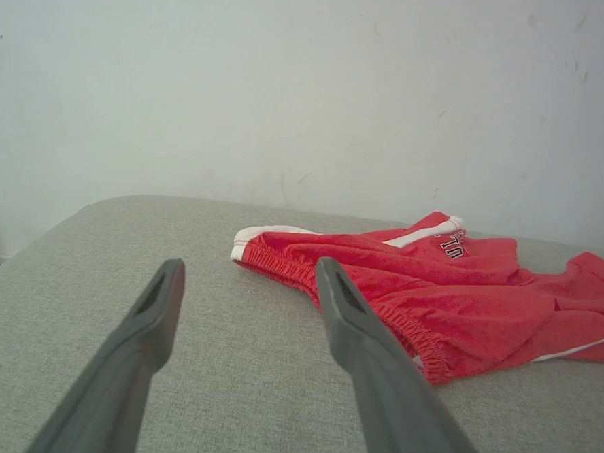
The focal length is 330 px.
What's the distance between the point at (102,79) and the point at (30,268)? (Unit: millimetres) approx. 406 millimeters
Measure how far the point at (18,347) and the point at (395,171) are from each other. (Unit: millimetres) approx. 568 millimeters
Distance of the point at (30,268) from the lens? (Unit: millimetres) approx. 319 millimeters
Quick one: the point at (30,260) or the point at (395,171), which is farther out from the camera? the point at (395,171)
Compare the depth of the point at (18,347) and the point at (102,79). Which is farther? the point at (102,79)
